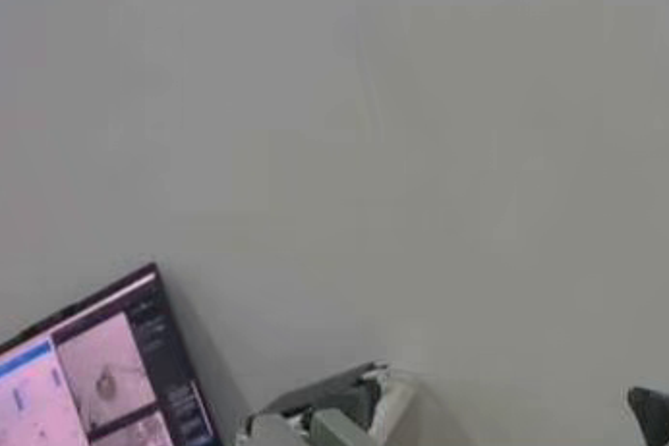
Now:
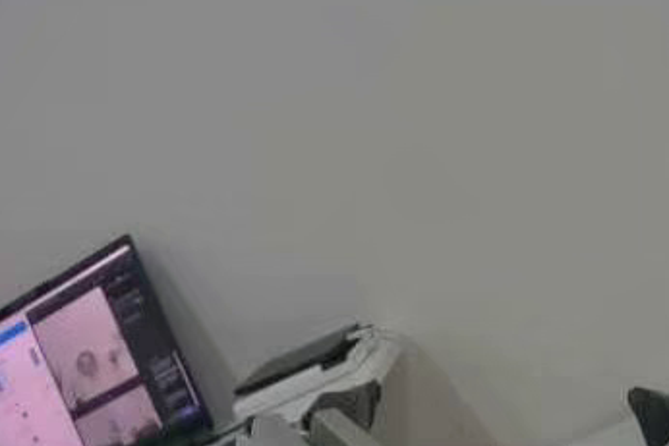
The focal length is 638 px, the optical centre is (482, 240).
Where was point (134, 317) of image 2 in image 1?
[155, 344]
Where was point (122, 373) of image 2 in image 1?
[140, 399]
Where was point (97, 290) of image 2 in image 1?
[121, 316]
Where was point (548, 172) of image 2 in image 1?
[569, 224]
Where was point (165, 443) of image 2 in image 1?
out of view
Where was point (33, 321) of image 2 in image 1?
[58, 342]
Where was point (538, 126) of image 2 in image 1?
[561, 178]
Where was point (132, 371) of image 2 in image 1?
[149, 398]
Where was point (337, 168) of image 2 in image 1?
[362, 210]
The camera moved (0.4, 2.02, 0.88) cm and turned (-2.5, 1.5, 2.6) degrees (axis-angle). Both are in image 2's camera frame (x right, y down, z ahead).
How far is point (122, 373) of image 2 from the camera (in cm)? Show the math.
In image 1: (140, 399)
Lens distortion: small
Without the rotation = (140, 399) rotated by (2.5, -1.5, -2.6) degrees = (129, 388)
Parallax in y = 388 - 373 = 15 px
Pixels from centre = 388 - 240 = 148 px
Depth = (focal length * move down - pixels from centre * move ahead) / parallax = (638 * 2.02 - 148 * 0.88) / 15 = (1288.76 - 130.24) / 15 = 1158.52 / 15 = 77.2 cm
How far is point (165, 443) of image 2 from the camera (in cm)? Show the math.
In image 1: out of view, so can't triangulate
Estimated depth ~ 75.1 cm
